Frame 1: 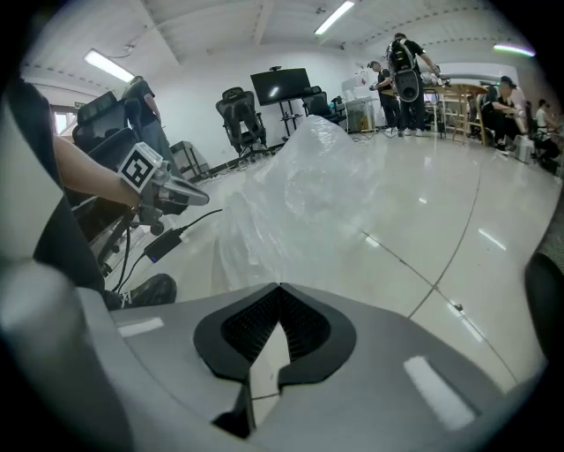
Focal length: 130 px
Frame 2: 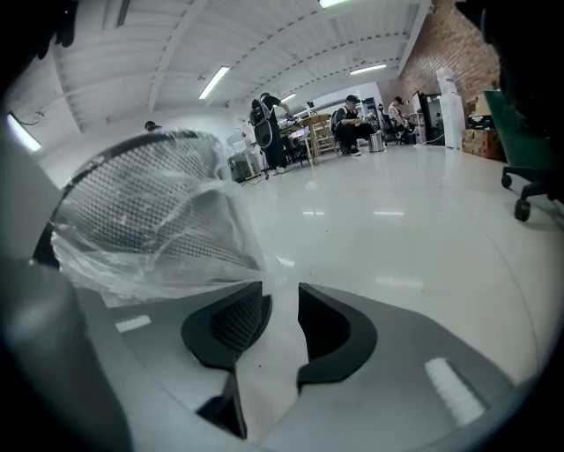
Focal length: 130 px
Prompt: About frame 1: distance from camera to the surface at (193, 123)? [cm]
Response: about 210.6 centimetres

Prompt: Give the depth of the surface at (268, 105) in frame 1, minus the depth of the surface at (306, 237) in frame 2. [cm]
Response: 197.1 centimetres

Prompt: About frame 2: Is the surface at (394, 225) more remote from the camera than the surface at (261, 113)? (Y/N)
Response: N

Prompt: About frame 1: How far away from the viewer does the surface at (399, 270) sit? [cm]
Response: about 14.0 centimetres

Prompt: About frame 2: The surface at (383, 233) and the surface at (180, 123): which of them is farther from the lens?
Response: the surface at (180, 123)

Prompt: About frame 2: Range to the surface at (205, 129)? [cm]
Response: about 320.1 centimetres

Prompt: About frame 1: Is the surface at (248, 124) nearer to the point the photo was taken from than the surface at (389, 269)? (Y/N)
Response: N

